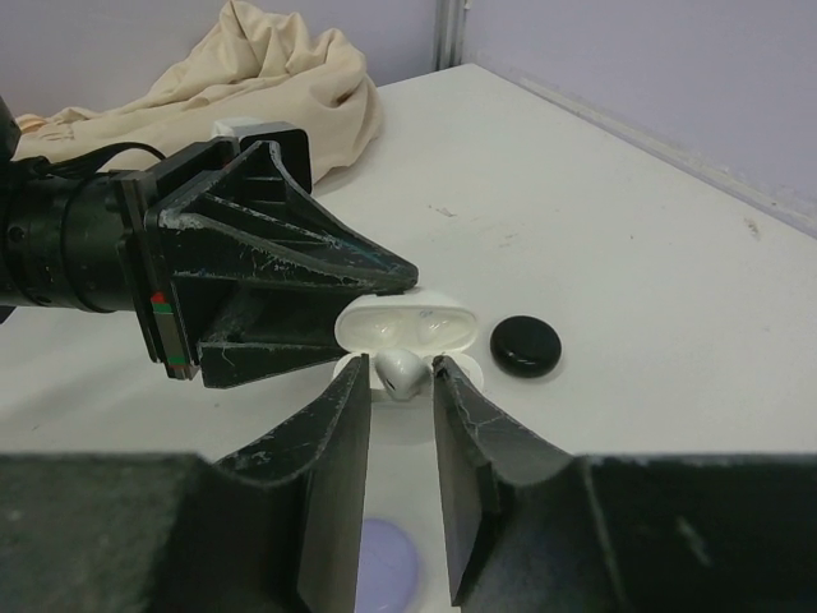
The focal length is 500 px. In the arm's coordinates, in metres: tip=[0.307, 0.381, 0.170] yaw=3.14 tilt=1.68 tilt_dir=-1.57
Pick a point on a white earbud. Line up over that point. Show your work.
White earbud: pixel (401, 369)
Where the gripper would land: (400, 392)
Offset right in the image ≈ 0.000 m
Offset up in the image ≈ 0.000 m
Image right, in the arm's axes = (cos(yaw), sin(yaw)) = (cos(3.14), sin(3.14)) = (-1.000, 0.002)
Image up, in the arm's axes = (-sin(yaw), cos(yaw)) = (-0.002, -1.000)
Move = offset right * image right + offset up * image up = 0.000 * (-1.000, 0.002) + 0.000 * (-0.002, -1.000) = (0.000, 0.000) m
Target = tip + move = (0.307, 0.381) + (0.000, 0.000) = (0.307, 0.381) m
Distance to move = sqrt(0.000^2 + 0.000^2) = 0.000 m
Lined up before moving (within 0.02 m)? 0.000 < 0.02, so yes
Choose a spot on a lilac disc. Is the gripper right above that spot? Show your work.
Lilac disc: pixel (389, 561)
Where the gripper would land: (400, 392)
Offset right in the image ≈ 0.000 m
Offset up in the image ≈ -0.005 m
Image right, in the arm's axes = (cos(yaw), sin(yaw)) = (cos(3.14), sin(3.14)) = (-1.000, 0.002)
Image up, in the arm's axes = (-sin(yaw), cos(yaw)) = (-0.002, -1.000)
Move = offset right * image right + offset up * image up = 0.000 * (-1.000, 0.002) + (-0.005) * (-0.002, -1.000) = (0.000, 0.005) m
Target = tip + move = (0.307, 0.381) + (0.000, 0.005) = (0.307, 0.386) m
Distance to move = sqrt(0.000^2 + 0.005^2) = 0.005 m
Lined up (within 0.02 m)? 0.005 < 0.02, so yes
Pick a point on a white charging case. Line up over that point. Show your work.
White charging case: pixel (424, 322)
Where the gripper would land: (400, 392)
Offset right in the image ≈ 0.007 m
Offset up in the image ≈ 0.015 m
Image right, in the arm's axes = (cos(yaw), sin(yaw)) = (cos(3.14), sin(3.14)) = (-1.000, 0.002)
Image up, in the arm's axes = (-sin(yaw), cos(yaw)) = (-0.002, -1.000)
Move = offset right * image right + offset up * image up = 0.007 * (-1.000, 0.002) + 0.015 * (-0.002, -1.000) = (-0.007, -0.015) m
Target = tip + move = (0.307, 0.381) + (-0.007, -0.015) = (0.300, 0.366) m
Distance to move = sqrt((-0.007)^2 + (-0.015)^2) = 0.017 m
Lined up before moving (within 0.02 m)? 0.017 < 0.02, so yes
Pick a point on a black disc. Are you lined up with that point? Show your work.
Black disc: pixel (526, 348)
Where the gripper would land: (400, 392)
Offset right in the image ≈ 0.090 m
Offset up in the image ≈ 0.125 m
Image right, in the arm's axes = (cos(yaw), sin(yaw)) = (cos(3.14), sin(3.14)) = (-1.000, 0.002)
Image up, in the arm's axes = (-sin(yaw), cos(yaw)) = (-0.002, -1.000)
Move = offset right * image right + offset up * image up = 0.090 * (-1.000, 0.002) + 0.125 * (-0.002, -1.000) = (-0.090, -0.125) m
Target = tip + move = (0.307, 0.381) + (-0.090, -0.125) = (0.217, 0.256) m
Distance to move = sqrt((-0.090)^2 + (-0.125)^2) = 0.154 m
Lined up (within 0.02 m)? 0.154 >= 0.02, so no
